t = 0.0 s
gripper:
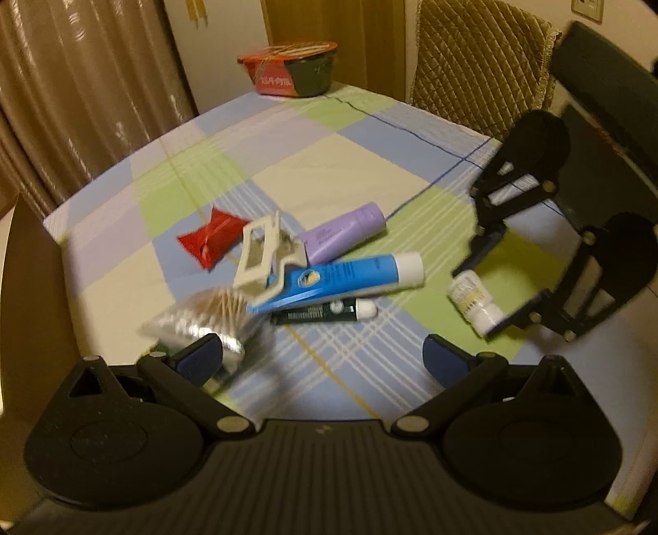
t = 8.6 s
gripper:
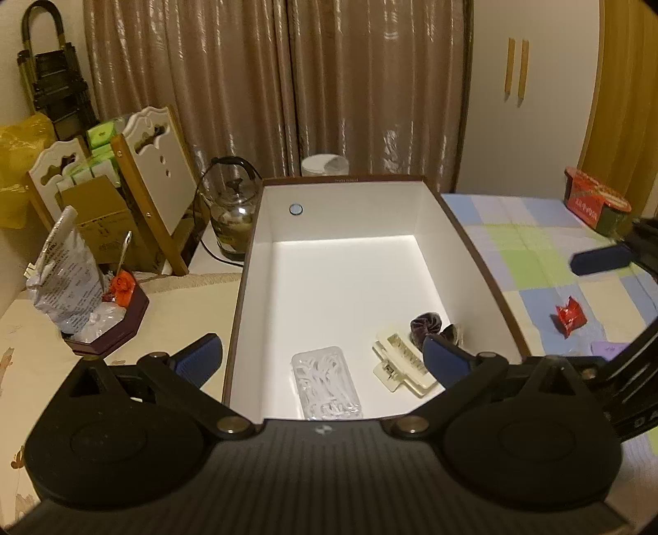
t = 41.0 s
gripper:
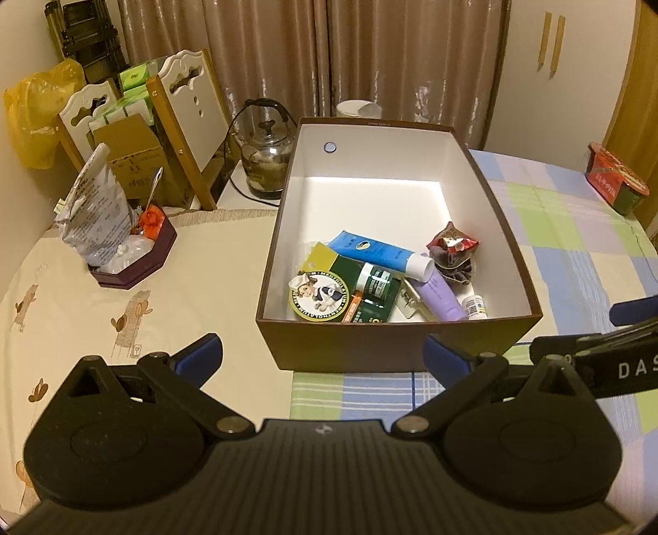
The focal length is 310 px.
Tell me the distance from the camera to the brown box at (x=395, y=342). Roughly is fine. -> Roughly 24 cm.
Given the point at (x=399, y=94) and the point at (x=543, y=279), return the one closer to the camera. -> It looks like the point at (x=543, y=279) is nearer.
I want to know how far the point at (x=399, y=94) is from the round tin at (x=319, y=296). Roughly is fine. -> The distance is about 138 cm.
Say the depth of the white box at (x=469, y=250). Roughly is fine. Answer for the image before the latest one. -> The white box at (x=469, y=250) sits about 31 cm away.
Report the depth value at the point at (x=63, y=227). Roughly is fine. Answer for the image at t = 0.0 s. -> Approximately 37 cm.
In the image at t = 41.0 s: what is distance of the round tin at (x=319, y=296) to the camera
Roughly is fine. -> Around 33 cm.
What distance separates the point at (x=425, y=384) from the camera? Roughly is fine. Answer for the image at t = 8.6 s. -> Approximately 29 cm.
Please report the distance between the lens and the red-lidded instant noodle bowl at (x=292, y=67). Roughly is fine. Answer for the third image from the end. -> About 44 cm.
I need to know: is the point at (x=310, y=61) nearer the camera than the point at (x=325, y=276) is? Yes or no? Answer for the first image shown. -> no
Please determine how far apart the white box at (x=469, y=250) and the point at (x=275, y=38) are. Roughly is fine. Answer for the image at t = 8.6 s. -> Approximately 124 cm.
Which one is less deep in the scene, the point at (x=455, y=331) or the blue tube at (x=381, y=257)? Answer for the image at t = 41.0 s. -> The nearer one is the point at (x=455, y=331).
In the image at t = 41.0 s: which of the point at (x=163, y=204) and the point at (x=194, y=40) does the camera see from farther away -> The farther one is the point at (x=194, y=40).
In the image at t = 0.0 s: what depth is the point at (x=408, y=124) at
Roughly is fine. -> Depth: 41 cm.
